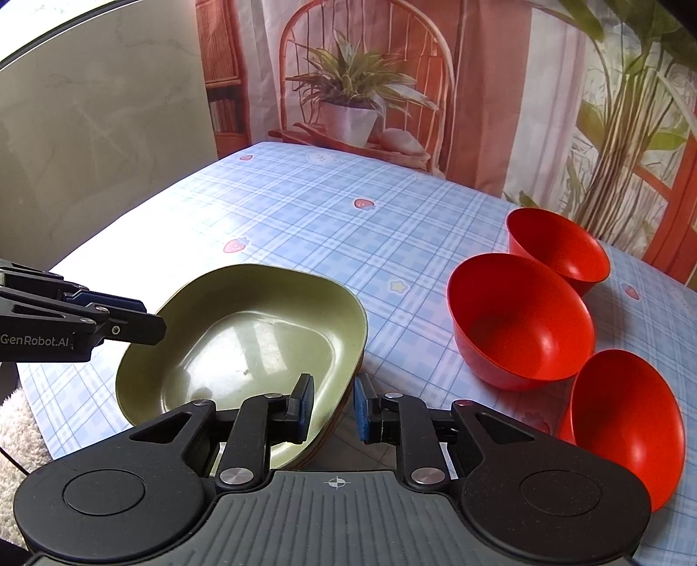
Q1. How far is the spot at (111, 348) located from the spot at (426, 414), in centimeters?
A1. 28.6

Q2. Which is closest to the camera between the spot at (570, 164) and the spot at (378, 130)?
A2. spot at (570, 164)

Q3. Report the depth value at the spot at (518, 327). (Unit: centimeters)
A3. 24.4

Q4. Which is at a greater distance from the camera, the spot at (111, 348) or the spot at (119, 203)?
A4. spot at (119, 203)

